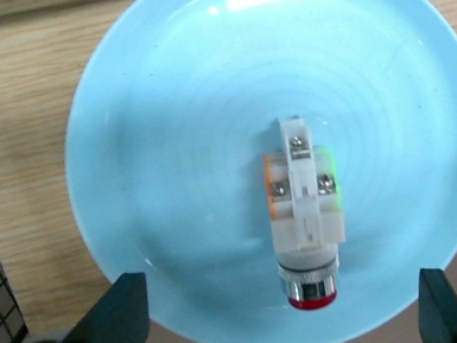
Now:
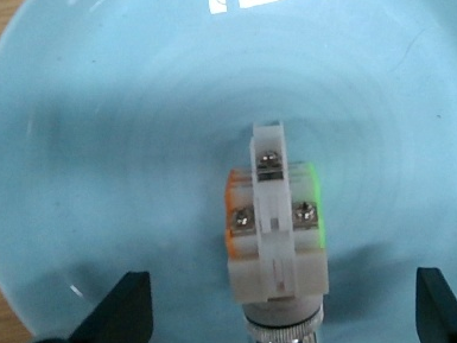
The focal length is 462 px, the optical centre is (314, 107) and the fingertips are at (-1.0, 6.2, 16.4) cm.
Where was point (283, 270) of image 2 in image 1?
[312, 225]
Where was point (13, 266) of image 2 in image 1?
[99, 237]
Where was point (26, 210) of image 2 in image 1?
[104, 195]
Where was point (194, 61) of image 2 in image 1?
[229, 71]
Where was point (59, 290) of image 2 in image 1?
[132, 256]
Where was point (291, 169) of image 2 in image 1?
[314, 150]
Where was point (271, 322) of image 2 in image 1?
[300, 266]
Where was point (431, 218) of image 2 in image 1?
[416, 186]
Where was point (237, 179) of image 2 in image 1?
[272, 160]
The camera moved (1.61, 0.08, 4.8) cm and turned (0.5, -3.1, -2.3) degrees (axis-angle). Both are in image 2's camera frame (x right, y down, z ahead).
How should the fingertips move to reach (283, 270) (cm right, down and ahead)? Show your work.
Same point in image 1: (312, 225)
Lens distortion: small
With the camera's turn undone = (312, 225) rotated by (-0.5, 3.1, 2.3) degrees = (332, 230)
Parallax in x = 332 - 283 = 49 px
Pixels from centre = 332 - 314 = 18 px
Depth = (focal length * move right - pixels from centre * move ahead) / parallax = (462 * 1.61 - 18 * 4.8) / 49 = (743.82 - 86.4) / 49 = 657.42 / 49 = 13.4 cm
Right of the camera = (x - centre x) * depth / focal length = (283 - 314) * 13.4 / 462 = -0.9 cm
Down from the camera = (y - centre y) * depth / focal length = (270 - 107) * 13.4 / 462 = 4.7 cm
From the fingertips = (right, down, depth) - fingertips = (-0.9, 4.7, 13.4) - (-1.0, 6.2, 16.4) = (0.1, -1.5, -3.0) cm
Is that point where the fingertips would close? maybe
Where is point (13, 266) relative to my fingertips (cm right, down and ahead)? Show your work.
Same point in image 1: (99, 237)
Lens distortion: small
With the camera's turn undone = (99, 237) rotated by (-0.5, 3.1, 2.3) degrees = (123, 230)
Parallax in x = 123 - 13 = 110 px
Pixels from centre = 123 - 314 = -191 px
Depth = (focal length * move right - pixels from centre * move ahead) / parallax = (462 * 1.61 - (-191) * 4.8) / 110 = (743.82 - (-916.8)) / 110 = 1660.62 / 110 = 15.1 cm
Right of the camera ≈ -10.0 cm
Down from the camera ≈ 5.3 cm
From the fingertips = (right, down, depth) - fingertips = (-10.0, 5.3, 15.1) - (-1.0, 6.2, 16.4) = (-9.0, -0.9, -1.3) cm
Is that point where the fingertips would close? no
